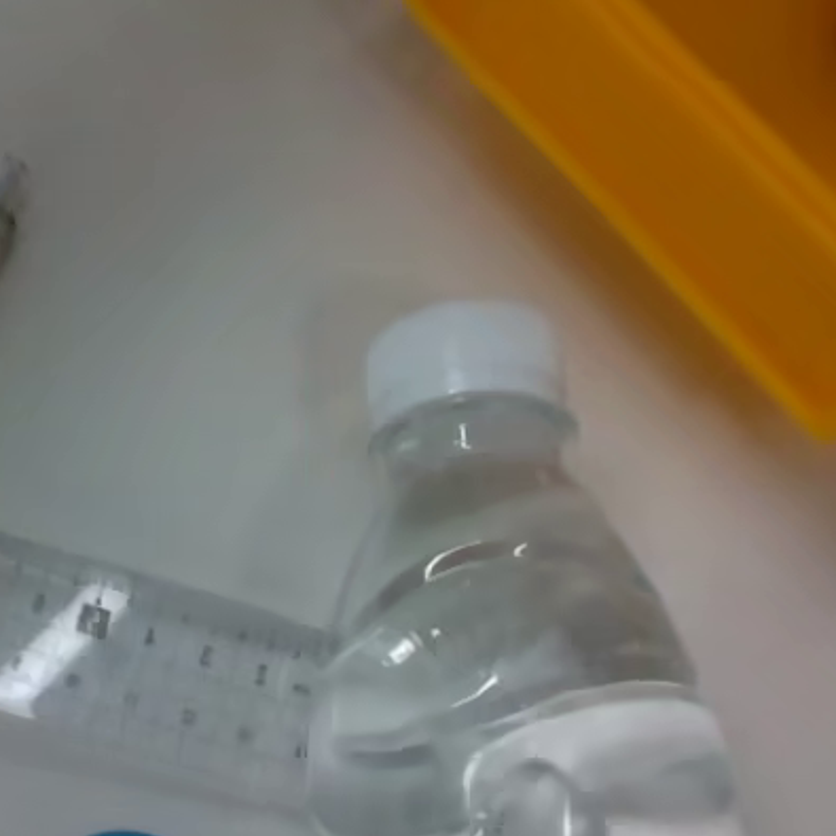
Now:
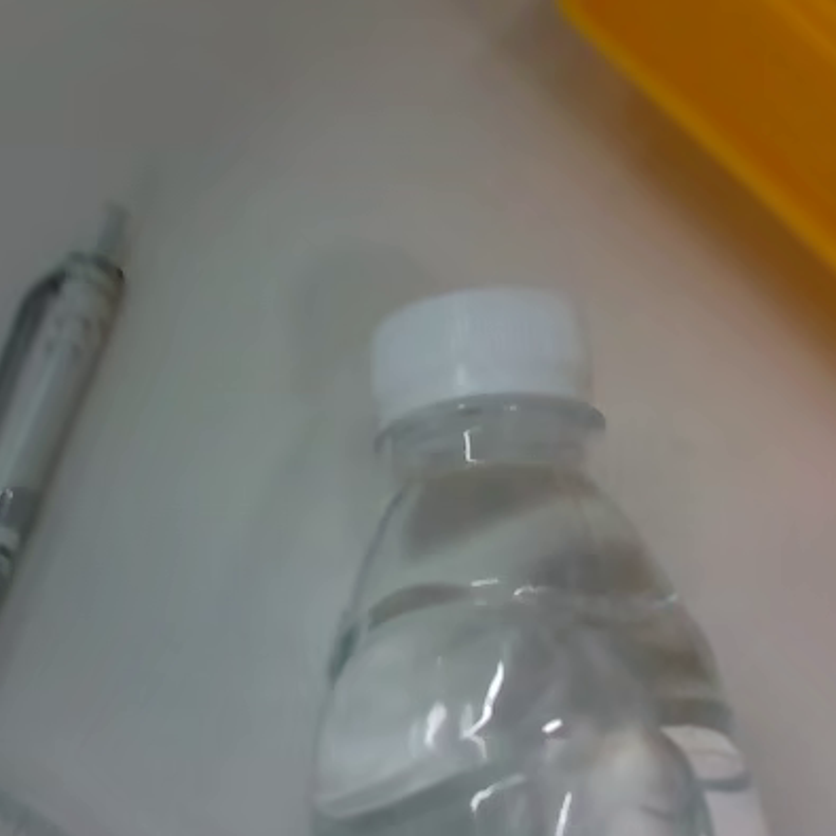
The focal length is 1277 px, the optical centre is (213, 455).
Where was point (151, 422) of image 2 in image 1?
[28, 354]
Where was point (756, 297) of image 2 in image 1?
[584, 287]
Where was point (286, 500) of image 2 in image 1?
[147, 433]
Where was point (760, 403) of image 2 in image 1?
[581, 378]
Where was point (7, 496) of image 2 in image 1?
out of view
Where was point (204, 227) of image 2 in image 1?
[94, 188]
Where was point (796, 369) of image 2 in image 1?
[615, 351]
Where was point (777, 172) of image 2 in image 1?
[595, 158]
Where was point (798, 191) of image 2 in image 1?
[612, 175]
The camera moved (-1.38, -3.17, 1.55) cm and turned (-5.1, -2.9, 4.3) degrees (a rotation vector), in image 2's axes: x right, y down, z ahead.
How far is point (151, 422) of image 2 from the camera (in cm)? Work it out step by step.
In image 1: (28, 354)
Lens distortion: small
Corrected for the turn = (28, 354) rotated by (5.1, 2.9, -4.3) degrees = (81, 251)
Parallax in y = 251 − 422 = -171 px
Pixels from centre = 251 − 455 = -204 px
Depth = (focal length × move down − pixels from centre × move ahead) / parallax = (1277 × (-3.17) − (-204) × 1.55) / (-171) = (-4048.09 − (-316.2)) / (-171) = -3731.89 / (-171) = 21.8 cm
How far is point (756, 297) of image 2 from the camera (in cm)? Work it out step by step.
In image 1: (584, 287)
Lens distortion: small
Corrected for the turn = (584, 287) rotated by (5.1, 2.9, -4.3) degrees = (644, 135)
Parallax in y = 135 − 297 = -162 px
Pixels from centre = 135 − 455 = -320 px
Depth = (focal length × move down − pixels from centre × move ahead) / parallax = (1277 × (-3.17) − (-320) × 1.55) / (-162) = (-4048.09 − (-496)) / (-162) = -3552.09 / (-162) = 21.9 cm
